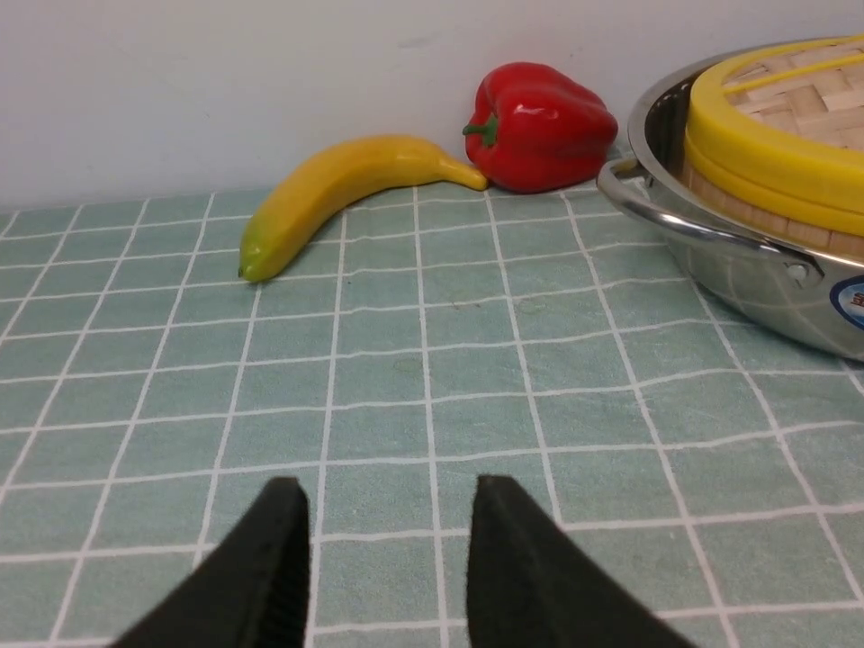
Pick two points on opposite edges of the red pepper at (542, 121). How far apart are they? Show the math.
Physical size ≈ 8.1 cm
Endpoints: (514, 191), (562, 74)
Size in pixels = √((562 - 514)² + (191 - 74)²) = 126 px
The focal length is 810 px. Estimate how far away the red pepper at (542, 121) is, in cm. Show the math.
Depth = focal length × physical size / size in pixels = 810 × 8.1 / 126 = 52.1 cm
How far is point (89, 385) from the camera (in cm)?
42.3
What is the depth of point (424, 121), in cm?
59.3
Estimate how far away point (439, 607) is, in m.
0.293
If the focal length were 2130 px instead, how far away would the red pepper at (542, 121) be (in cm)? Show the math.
Depth = focal length × physical size / size in pixels = 2130 × 8.1 / 126 = 136.9 cm
